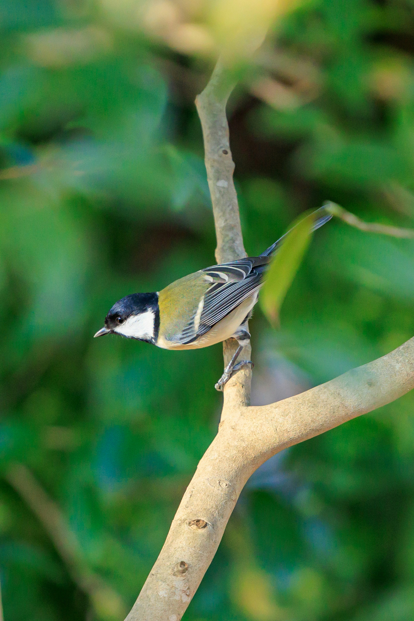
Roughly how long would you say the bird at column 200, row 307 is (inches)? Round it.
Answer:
5 inches
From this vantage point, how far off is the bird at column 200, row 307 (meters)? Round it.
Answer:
0.43 meters
